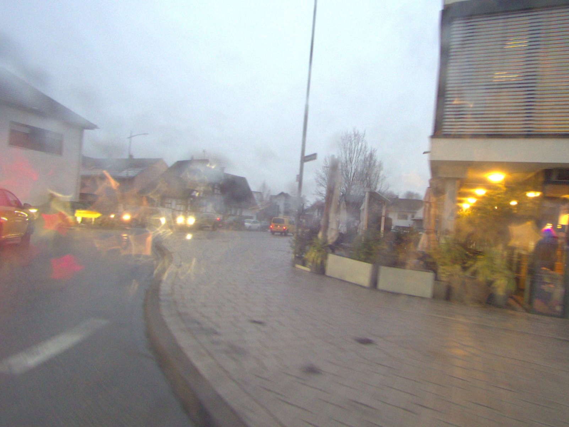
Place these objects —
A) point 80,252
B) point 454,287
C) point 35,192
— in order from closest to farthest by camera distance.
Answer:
point 454,287, point 80,252, point 35,192

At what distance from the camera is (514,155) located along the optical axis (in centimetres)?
669

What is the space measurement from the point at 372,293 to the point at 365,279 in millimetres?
617

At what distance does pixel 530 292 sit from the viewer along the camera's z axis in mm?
7426

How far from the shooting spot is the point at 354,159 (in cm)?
2674

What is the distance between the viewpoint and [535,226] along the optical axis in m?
7.43

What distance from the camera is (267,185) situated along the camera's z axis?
53.6 m

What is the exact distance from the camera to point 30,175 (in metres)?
27.6

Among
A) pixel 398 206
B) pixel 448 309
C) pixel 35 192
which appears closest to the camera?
pixel 448 309

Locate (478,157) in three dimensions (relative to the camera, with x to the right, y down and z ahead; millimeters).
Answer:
(3921, -1084, 6938)

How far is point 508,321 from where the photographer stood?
6.16 m

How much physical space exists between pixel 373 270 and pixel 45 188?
29.5m

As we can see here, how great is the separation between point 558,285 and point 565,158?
276cm

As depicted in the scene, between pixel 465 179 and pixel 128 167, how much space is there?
57447mm

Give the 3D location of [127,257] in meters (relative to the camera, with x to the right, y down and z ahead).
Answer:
(-4.08, 1.10, 9.34)

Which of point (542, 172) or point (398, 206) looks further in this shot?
point (398, 206)

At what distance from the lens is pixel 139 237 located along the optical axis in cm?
1732

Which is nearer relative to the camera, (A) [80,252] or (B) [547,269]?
(B) [547,269]

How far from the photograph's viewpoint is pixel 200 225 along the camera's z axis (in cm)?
2843

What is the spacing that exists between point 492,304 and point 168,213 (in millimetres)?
37929

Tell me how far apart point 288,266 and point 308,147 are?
333 cm

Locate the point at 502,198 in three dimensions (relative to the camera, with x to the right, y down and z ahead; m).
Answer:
(5.06, -0.34, 7.90)

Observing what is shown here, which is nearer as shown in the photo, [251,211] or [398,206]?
[251,211]
